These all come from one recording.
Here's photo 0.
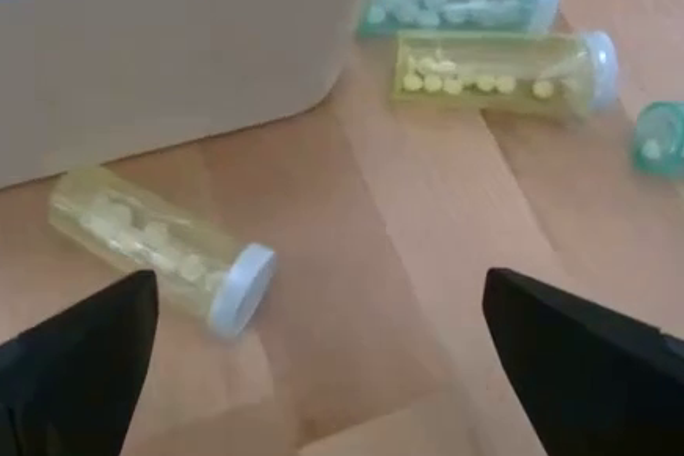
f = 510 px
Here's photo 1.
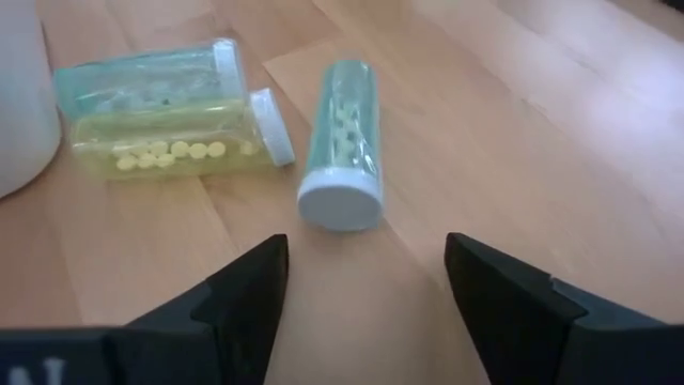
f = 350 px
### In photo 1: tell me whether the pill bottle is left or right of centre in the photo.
Left.

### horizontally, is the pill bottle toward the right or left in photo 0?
Right.

